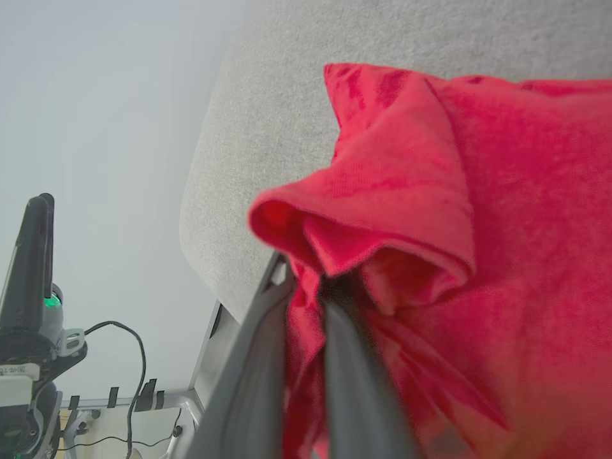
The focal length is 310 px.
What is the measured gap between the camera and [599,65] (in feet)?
0.329

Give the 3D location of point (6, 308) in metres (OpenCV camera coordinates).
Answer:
(-0.198, 0.052, 0.195)

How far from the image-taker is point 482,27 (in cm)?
13.7

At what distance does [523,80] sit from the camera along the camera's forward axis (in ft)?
0.386

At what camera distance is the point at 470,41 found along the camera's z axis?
5.51 inches

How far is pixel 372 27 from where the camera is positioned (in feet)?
0.642

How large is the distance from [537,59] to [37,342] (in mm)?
321

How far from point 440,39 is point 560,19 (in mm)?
53

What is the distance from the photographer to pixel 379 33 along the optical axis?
0.623 ft

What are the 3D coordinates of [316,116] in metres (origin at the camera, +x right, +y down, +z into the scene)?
(0.007, -0.080, 0.219)

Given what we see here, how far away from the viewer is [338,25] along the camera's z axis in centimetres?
22.4

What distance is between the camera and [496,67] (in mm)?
128

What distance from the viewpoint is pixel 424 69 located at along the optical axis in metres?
0.157

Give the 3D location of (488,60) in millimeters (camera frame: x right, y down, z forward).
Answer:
(78, -72, 132)
